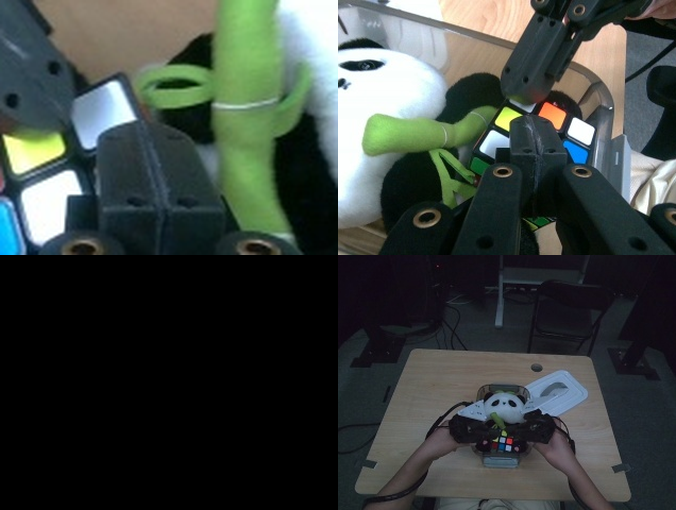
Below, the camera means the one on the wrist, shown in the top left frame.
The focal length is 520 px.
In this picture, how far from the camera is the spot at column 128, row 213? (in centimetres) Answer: 7.2 cm
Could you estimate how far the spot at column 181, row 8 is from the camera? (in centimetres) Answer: 33.7 cm
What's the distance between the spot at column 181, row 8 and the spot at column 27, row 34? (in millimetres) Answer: 237 mm
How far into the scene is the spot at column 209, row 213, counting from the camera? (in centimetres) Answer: 7.4 cm
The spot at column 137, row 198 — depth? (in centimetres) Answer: 7.5 cm
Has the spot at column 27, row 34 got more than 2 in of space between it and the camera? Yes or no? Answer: yes
